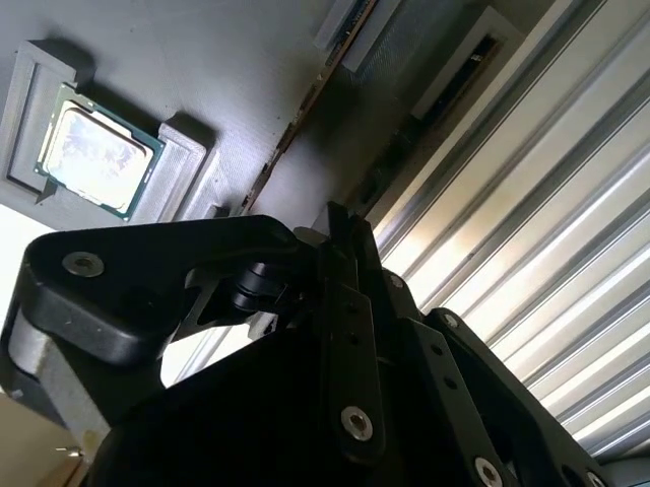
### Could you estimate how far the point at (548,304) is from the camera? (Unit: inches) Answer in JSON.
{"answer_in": 7.7}

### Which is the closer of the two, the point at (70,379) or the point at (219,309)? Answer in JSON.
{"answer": "point at (70,379)"}

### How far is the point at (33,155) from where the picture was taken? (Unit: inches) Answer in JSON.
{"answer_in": 5.7}

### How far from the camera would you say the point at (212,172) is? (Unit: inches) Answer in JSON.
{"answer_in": 6.1}

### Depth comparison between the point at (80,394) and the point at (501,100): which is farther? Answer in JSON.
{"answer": "point at (501,100)"}

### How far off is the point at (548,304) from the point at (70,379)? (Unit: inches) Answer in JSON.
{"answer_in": 7.9}

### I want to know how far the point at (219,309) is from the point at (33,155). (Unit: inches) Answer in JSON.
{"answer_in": 3.8}

